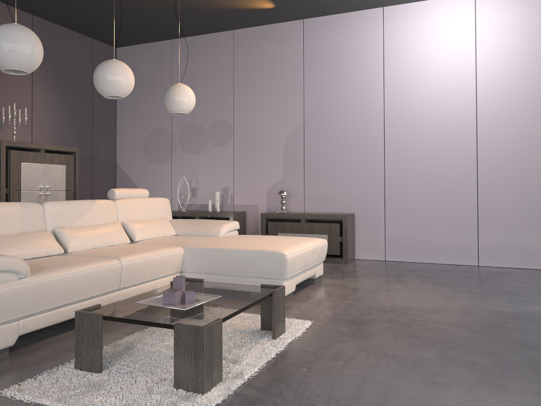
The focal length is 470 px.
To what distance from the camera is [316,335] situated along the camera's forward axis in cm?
270

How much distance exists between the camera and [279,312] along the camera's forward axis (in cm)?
266

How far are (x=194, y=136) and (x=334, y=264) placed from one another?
2.69 metres

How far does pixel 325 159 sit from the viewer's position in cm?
580

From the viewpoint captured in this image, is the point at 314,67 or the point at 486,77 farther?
the point at 314,67

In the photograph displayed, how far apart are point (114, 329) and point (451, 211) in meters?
3.84

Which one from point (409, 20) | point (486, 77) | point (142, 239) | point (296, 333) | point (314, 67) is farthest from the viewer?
point (314, 67)

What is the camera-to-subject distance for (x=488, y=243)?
16.6 feet

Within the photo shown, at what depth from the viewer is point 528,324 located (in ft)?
9.54

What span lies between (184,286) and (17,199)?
11.6 ft

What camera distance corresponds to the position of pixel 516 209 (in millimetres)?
4964

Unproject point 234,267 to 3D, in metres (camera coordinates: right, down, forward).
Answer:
(-0.28, 0.66, 3.56)

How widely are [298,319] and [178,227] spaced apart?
1.87 m

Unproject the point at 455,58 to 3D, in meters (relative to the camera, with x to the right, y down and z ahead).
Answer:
(2.07, -1.35, 5.22)

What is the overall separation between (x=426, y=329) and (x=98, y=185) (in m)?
5.27

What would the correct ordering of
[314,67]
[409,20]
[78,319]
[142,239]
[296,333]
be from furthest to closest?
[314,67]
[409,20]
[142,239]
[296,333]
[78,319]

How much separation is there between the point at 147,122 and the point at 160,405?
5520 mm

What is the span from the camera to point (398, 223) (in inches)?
214

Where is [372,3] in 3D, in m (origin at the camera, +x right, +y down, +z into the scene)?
(1.19, -2.05, 5.44)

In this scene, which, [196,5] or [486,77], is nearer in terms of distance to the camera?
[486,77]

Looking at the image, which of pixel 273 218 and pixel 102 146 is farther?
pixel 102 146

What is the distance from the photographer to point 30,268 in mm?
2639

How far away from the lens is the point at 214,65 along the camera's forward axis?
6441 millimetres
